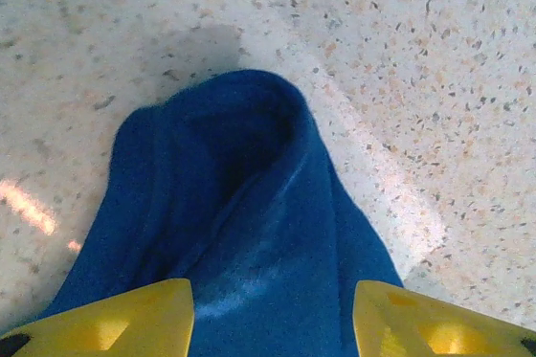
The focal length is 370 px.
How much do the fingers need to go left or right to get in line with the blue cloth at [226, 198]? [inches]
left: 0.7
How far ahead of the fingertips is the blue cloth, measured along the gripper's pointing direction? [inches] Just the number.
1.7
